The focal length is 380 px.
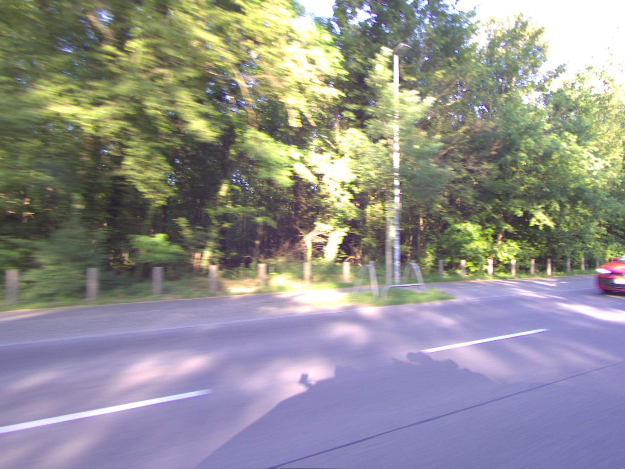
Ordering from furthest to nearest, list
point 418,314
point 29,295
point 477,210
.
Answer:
point 477,210
point 29,295
point 418,314

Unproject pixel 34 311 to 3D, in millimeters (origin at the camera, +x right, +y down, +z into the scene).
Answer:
(-5897, 1576, 8034)

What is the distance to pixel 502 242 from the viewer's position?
20421 mm

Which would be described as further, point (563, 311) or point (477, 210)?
point (477, 210)

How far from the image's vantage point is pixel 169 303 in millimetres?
8880

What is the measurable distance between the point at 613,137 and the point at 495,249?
15.7m

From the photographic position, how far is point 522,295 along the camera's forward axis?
10731 millimetres

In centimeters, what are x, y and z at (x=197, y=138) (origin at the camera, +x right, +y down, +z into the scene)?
(-240, -193, 802)

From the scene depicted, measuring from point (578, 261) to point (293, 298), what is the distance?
20393 millimetres

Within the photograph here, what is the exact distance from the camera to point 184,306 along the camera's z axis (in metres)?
8.56

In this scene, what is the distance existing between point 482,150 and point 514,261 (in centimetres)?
669

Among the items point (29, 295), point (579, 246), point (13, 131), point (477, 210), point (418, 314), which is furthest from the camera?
point (579, 246)

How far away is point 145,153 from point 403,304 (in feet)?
25.8

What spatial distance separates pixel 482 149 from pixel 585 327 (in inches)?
455

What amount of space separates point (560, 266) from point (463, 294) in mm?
16486

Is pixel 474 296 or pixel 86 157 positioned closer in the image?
pixel 474 296

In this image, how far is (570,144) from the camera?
1811 cm

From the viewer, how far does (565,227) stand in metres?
22.0

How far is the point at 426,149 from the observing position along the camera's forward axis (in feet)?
33.3

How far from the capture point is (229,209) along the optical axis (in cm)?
1482

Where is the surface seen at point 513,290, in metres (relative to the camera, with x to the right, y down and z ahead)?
(6.07, 1.63, 11.73)

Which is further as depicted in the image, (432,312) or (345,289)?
(345,289)

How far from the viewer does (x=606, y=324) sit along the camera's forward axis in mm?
7096
